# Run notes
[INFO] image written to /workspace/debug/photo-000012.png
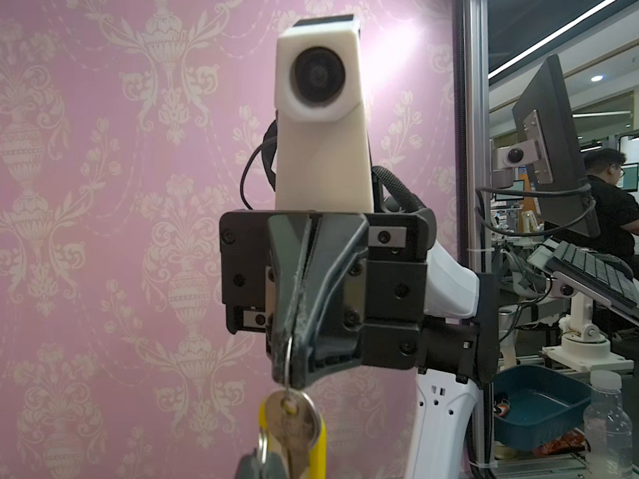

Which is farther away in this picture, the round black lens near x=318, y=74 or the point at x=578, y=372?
point at x=578, y=372
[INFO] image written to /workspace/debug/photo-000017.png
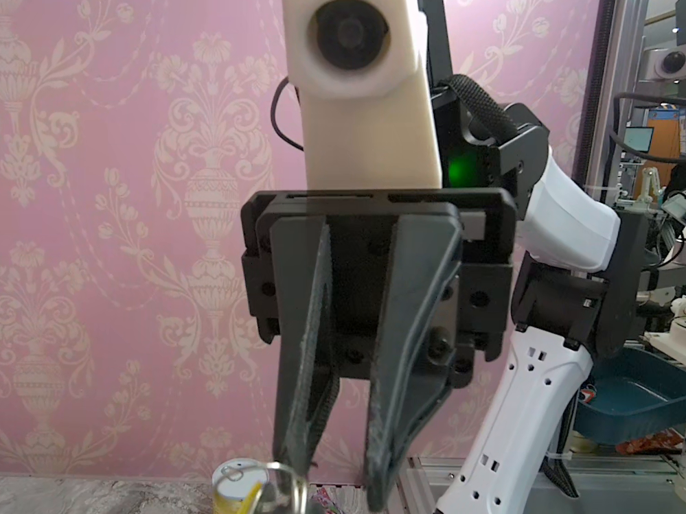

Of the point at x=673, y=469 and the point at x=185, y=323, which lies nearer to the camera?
point at x=185, y=323
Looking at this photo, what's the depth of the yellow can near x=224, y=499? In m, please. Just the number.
0.568
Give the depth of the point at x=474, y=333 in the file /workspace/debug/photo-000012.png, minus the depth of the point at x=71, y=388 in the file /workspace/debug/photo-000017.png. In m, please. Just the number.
-0.233
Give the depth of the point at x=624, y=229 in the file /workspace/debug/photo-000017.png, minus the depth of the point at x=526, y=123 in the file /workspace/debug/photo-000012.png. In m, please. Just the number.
-0.285
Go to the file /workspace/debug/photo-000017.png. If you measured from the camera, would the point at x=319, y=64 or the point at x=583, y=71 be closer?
point at x=319, y=64
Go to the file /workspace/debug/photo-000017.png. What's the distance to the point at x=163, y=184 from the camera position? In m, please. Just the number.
0.646
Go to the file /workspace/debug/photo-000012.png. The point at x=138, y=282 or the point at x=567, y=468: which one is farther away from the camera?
point at x=567, y=468
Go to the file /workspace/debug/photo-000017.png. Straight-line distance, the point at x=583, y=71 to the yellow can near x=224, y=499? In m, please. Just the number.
0.712
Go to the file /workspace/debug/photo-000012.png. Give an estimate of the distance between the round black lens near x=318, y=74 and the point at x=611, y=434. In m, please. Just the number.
0.835
